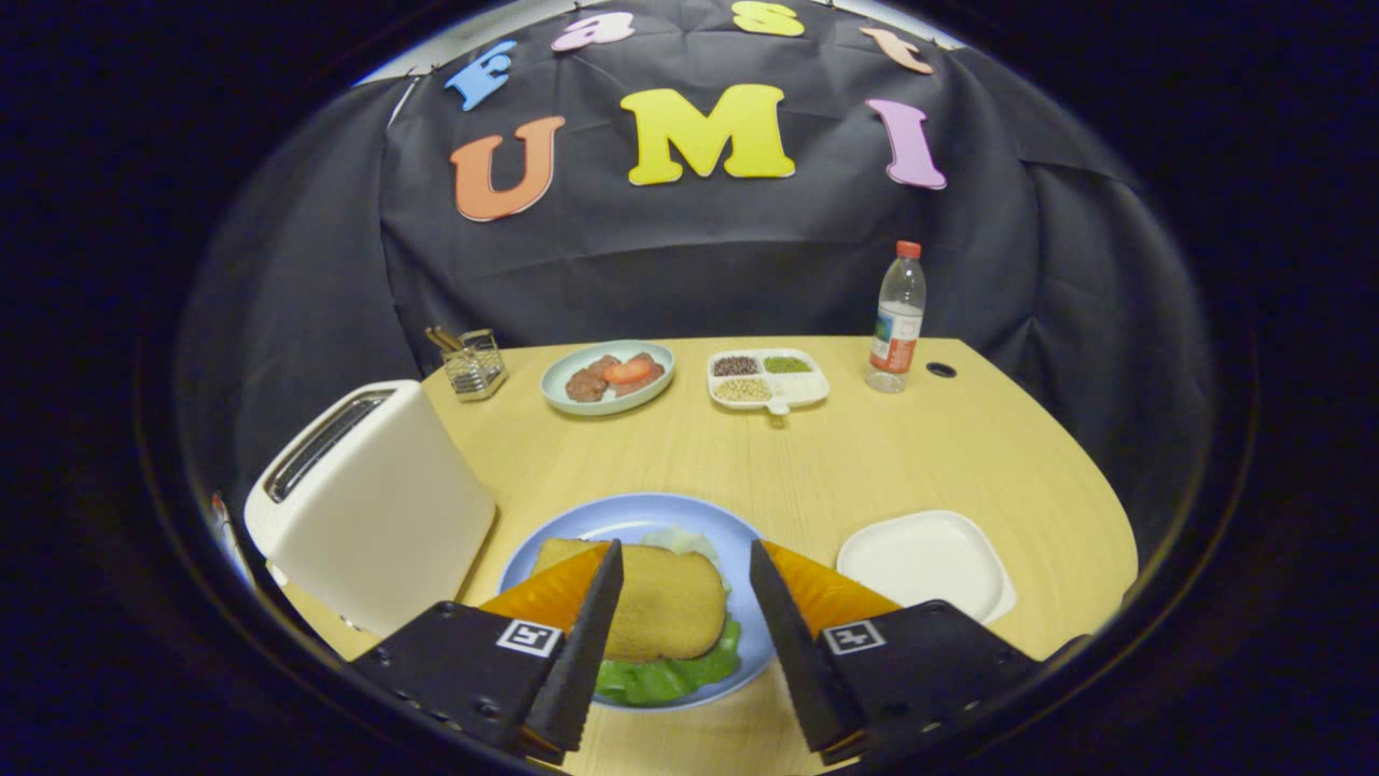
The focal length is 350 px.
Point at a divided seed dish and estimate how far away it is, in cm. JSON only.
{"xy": [767, 378], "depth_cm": 46.6}
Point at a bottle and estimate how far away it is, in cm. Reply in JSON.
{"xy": [896, 318], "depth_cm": 37.8}
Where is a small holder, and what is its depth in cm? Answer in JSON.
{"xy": [471, 363], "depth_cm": 45.4}
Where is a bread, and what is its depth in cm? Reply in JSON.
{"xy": [663, 600], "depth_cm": 16.8}
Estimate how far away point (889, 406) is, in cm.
40.8
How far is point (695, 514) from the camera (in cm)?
25.2
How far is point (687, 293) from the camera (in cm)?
72.1
